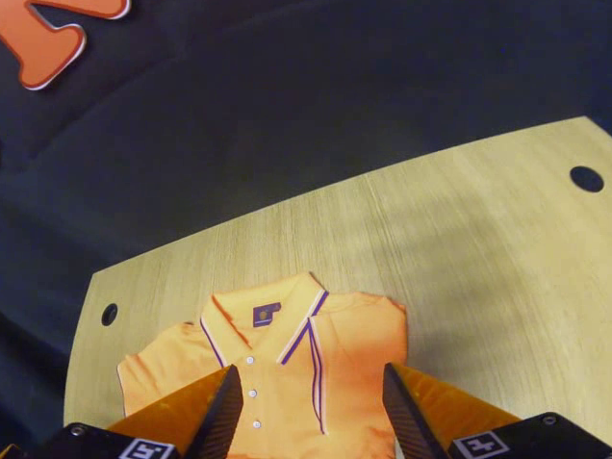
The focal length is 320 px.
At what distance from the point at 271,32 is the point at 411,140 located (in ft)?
0.81

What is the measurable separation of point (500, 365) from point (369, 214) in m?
0.26

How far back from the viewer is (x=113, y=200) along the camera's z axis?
0.43 m

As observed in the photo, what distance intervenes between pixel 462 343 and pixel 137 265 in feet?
1.86

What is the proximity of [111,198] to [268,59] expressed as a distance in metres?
0.35

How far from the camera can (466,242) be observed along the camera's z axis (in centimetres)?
31.6

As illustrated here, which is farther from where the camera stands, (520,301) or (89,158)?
(89,158)

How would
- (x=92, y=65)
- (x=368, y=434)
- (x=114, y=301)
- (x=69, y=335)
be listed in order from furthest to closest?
(x=69, y=335), (x=114, y=301), (x=92, y=65), (x=368, y=434)

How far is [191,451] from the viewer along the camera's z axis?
0.07m

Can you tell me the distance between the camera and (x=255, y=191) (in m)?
0.46

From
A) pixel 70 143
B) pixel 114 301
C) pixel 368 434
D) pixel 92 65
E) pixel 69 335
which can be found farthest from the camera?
pixel 69 335

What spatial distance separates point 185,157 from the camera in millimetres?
387

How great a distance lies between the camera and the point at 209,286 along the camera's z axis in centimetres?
42.7

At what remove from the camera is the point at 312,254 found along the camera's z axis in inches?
15.53

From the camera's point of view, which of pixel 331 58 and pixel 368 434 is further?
pixel 331 58

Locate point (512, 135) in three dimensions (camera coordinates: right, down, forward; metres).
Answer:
(0.324, -0.173, 0.388)

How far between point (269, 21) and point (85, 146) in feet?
0.99

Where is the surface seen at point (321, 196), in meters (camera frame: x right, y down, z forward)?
(0.024, -0.056, 0.459)

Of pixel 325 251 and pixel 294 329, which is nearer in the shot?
pixel 294 329

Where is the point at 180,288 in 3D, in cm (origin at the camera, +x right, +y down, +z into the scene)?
(-19.7, 10.3, 44.9)

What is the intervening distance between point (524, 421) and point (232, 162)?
0.42 meters

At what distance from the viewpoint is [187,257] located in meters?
0.49

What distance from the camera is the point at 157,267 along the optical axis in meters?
0.51
